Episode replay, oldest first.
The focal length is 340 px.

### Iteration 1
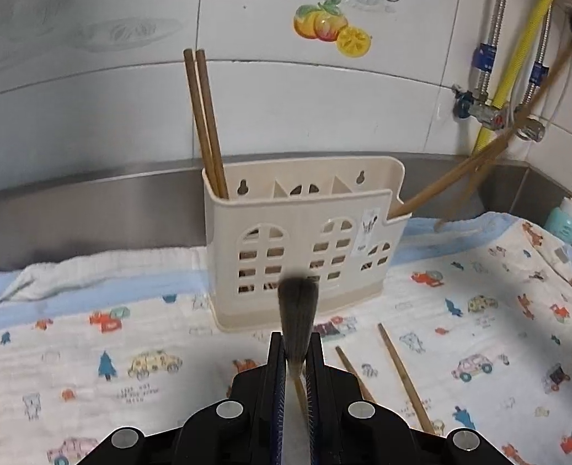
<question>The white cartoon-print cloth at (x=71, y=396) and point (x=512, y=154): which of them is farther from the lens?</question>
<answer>Point (x=512, y=154).</answer>
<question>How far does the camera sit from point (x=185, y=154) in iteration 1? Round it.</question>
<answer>Around 36 centimetres.</answer>

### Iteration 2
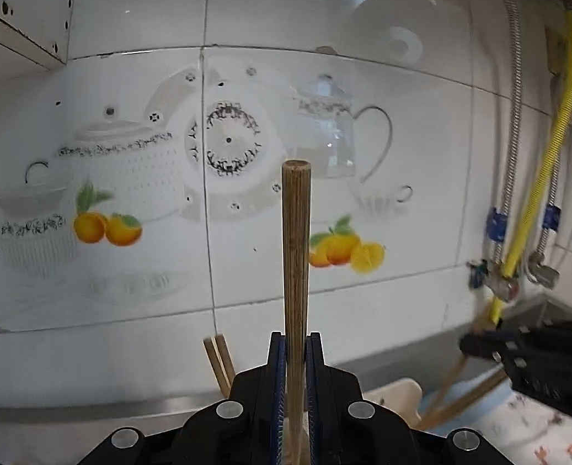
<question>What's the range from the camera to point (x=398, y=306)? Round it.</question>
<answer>Around 42 centimetres.</answer>
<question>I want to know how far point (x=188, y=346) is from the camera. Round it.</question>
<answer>Around 34 centimetres.</answer>
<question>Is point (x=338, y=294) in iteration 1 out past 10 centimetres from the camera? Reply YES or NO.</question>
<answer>YES.</answer>
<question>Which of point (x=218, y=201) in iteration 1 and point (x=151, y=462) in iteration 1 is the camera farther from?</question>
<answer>Point (x=218, y=201) in iteration 1.</answer>
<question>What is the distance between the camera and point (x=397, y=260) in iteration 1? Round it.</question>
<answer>Around 43 centimetres.</answer>
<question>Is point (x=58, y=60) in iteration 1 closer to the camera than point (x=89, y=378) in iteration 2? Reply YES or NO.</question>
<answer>YES.</answer>
